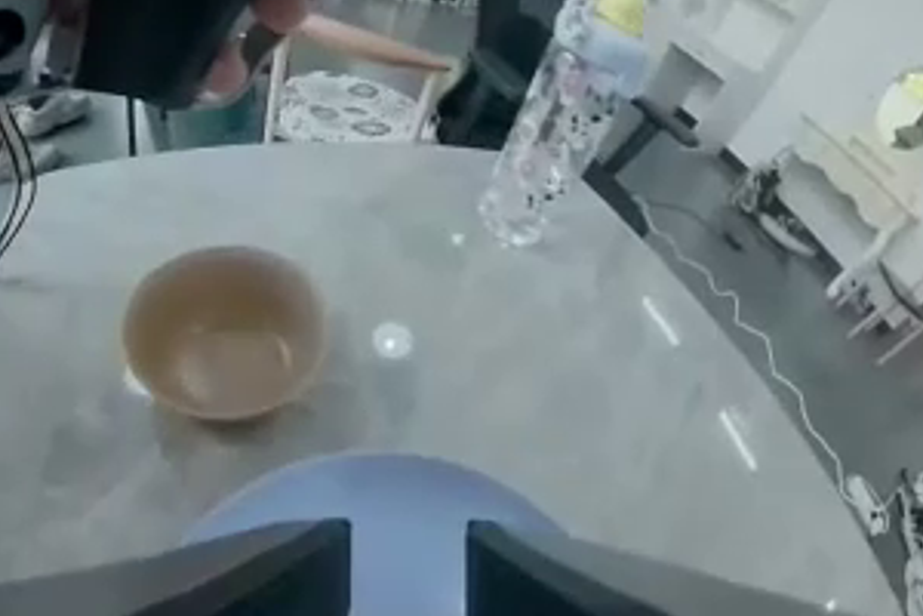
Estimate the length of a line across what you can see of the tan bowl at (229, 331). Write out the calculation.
Actual size ≈ 10.6 cm
Opposite edges: (223, 247), (223, 423)
Apparent size = 423 - 247 = 176 px
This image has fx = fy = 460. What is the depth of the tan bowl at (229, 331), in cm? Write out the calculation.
Depth = focal length * actual size / apparent size = 460 * 10.6 / 176 = 27.7 cm
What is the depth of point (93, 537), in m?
0.19
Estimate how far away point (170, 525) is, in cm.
21.0
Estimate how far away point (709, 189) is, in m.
2.79
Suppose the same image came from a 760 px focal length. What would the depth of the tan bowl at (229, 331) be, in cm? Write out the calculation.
Depth = focal length * actual size / apparent size = 760 * 10.6 / 176 = 45.8 cm
